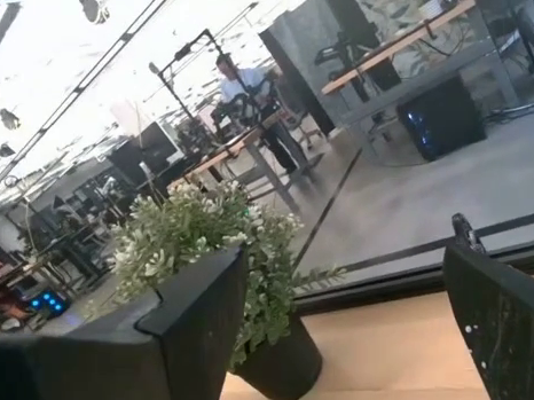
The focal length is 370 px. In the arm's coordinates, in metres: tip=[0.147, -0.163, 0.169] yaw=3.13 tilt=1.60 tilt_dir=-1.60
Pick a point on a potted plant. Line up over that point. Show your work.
Potted plant: pixel (178, 229)
Going straight down, the gripper lands: below the picture
Gap right in the picture ≈ -0.131 m
Gap up in the picture ≈ 0.164 m
Picture right, in the arm's axes = (cos(yaw), sin(yaw)) = (cos(3.13), sin(3.13)) = (-1.000, 0.012)
Picture up, in the arm's axes = (-sin(yaw), cos(yaw)) = (-0.012, -1.000)
Move = gap right × picture right + gap up × picture up = -0.131 × (-1.000, 0.012) + 0.164 × (-0.012, -1.000) = (0.129, -0.166) m
Target = tip + move = (0.147, -0.163) + (0.129, -0.166) = (0.276, -0.329) m
Length of the move = √(0.129² + (-0.166)²) = 0.210 m
Lined up before the move (within 0.02 m)? 0.210 ≥ 0.02, so no
